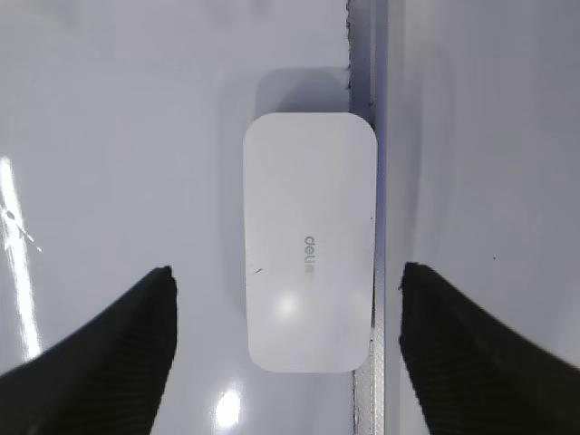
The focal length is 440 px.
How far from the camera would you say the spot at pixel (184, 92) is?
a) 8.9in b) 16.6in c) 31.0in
a
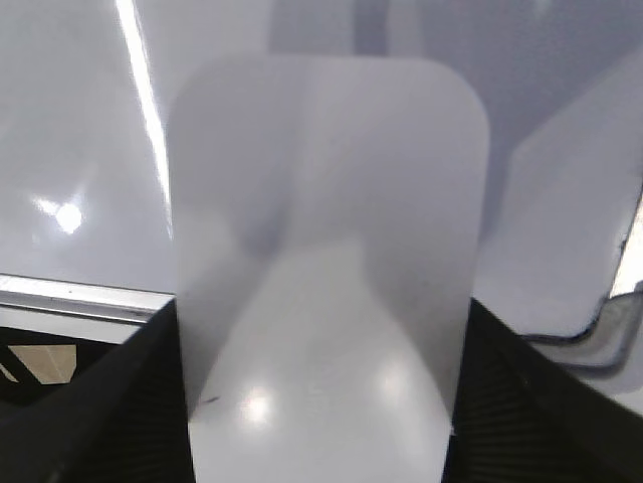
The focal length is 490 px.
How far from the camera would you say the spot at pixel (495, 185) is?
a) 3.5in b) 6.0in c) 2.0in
b
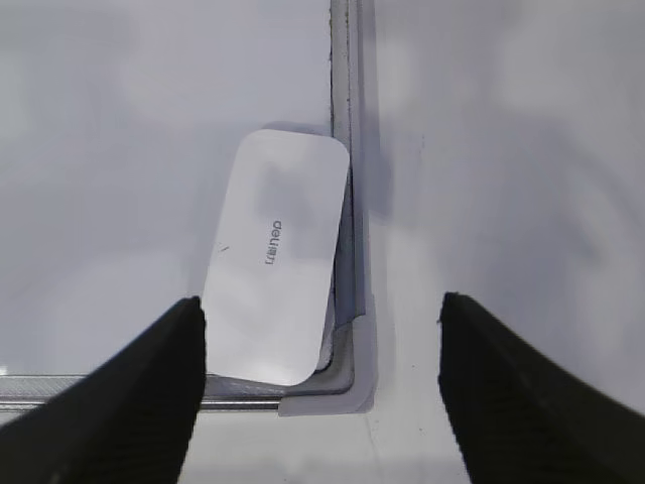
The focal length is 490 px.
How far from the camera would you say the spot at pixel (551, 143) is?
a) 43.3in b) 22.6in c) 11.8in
c
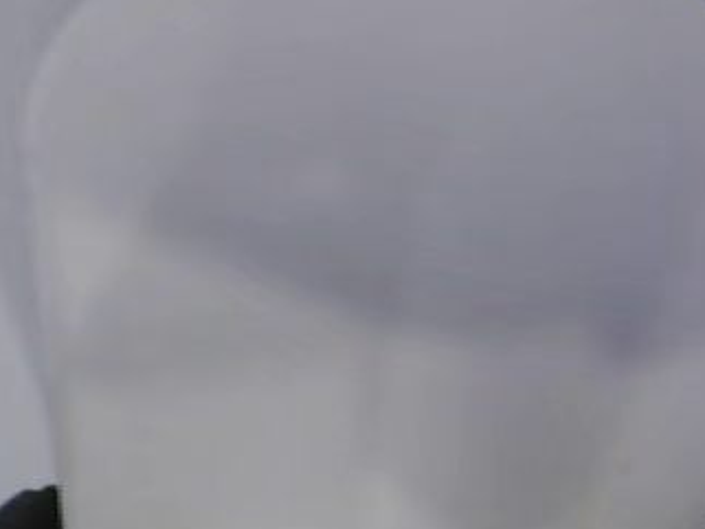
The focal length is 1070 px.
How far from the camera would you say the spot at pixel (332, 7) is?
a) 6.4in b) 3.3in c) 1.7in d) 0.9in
b
